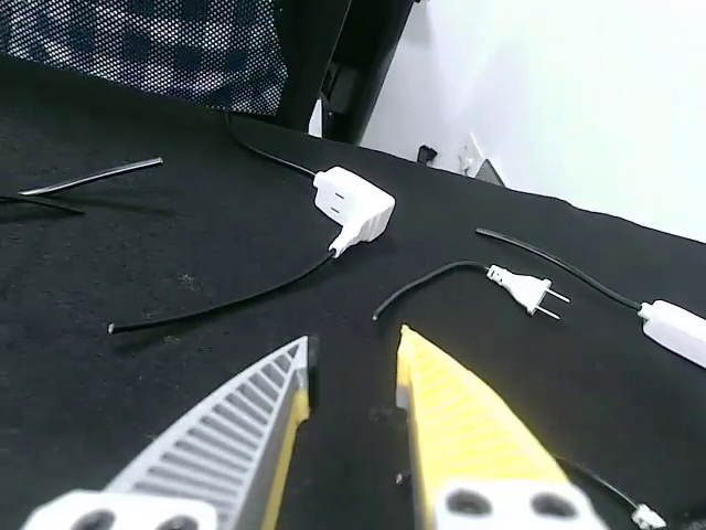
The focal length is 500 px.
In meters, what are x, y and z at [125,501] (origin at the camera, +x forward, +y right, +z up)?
(0.073, -0.032, -0.035)

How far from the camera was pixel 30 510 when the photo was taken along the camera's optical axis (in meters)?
0.155

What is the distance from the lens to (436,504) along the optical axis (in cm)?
7.7

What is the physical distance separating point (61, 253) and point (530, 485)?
22.6cm

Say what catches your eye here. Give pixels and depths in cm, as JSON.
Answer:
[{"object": "angled socket", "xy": [353, 204], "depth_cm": 31.0}, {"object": "white wall", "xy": [574, 89], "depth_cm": 113.5}]

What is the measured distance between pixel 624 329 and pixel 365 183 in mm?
200

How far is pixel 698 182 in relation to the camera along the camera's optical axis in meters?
0.830

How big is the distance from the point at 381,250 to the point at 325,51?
24.8 cm

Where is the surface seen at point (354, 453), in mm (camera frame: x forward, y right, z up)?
(205, 5, -80)

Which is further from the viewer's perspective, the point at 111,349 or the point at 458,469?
the point at 111,349

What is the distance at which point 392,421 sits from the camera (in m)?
0.223

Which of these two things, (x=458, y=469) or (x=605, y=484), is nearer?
(x=458, y=469)

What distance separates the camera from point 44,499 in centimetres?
15.8

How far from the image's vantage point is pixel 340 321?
259 millimetres

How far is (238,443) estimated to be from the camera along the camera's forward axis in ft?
0.308

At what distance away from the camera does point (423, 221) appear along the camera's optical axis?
361mm

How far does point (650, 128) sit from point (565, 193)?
8.83 inches

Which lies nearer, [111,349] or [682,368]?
[111,349]
